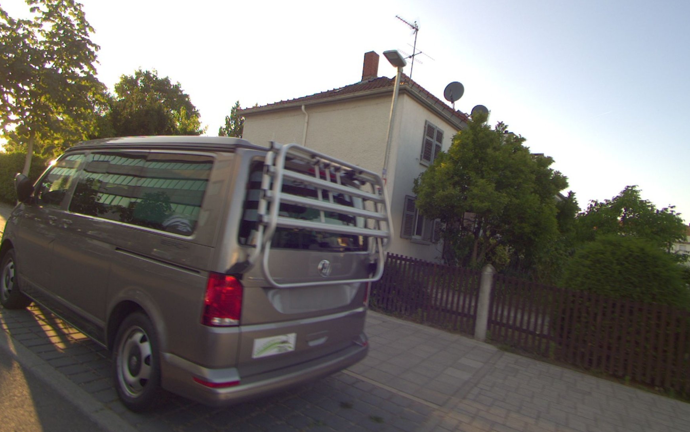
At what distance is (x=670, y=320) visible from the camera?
16.4ft

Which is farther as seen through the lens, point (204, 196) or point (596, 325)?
point (596, 325)

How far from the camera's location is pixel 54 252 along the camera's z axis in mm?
3737

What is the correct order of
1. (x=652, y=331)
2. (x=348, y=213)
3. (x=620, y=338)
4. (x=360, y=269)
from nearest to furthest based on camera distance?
(x=348, y=213) → (x=360, y=269) → (x=652, y=331) → (x=620, y=338)

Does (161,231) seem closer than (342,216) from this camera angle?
Yes

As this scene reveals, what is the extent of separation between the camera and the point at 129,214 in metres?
3.06

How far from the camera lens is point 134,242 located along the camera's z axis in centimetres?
293

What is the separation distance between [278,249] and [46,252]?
2662mm

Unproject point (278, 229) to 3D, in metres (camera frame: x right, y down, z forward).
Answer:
(-0.39, 0.08, 2.28)

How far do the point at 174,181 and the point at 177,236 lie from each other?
0.44 m

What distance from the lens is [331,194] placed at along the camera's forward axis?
2.98 meters

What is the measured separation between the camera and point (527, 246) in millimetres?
10828

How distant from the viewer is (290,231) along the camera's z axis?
8.25 ft

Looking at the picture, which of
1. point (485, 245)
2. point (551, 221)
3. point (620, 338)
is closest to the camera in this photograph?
point (620, 338)

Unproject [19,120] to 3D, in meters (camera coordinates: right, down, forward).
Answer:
(-5.69, -1.60, 6.88)

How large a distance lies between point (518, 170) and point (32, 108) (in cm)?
1025

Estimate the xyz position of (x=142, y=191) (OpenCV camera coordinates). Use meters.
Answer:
(-1.61, -0.19, 3.11)

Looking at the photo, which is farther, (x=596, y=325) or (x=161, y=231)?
(x=596, y=325)

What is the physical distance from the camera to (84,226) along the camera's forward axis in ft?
11.1

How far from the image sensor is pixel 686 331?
4868 millimetres

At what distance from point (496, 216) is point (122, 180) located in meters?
8.86

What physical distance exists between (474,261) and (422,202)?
2.41 metres

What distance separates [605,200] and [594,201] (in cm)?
146
